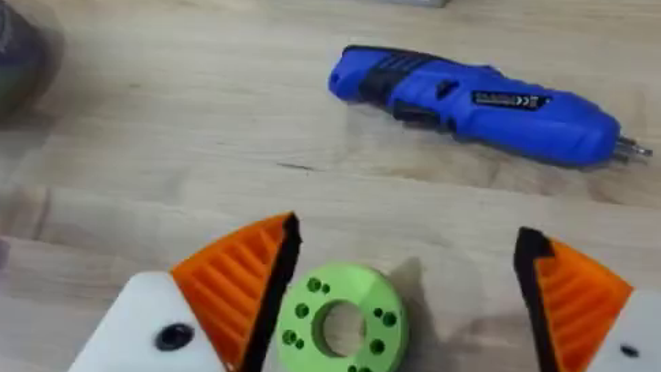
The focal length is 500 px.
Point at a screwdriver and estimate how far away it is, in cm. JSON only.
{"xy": [480, 100], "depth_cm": 32.7}
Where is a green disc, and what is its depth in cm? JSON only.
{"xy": [340, 330], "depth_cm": 34.4}
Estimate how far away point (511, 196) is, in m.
0.35
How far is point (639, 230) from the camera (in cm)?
32.8
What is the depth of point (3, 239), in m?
0.41
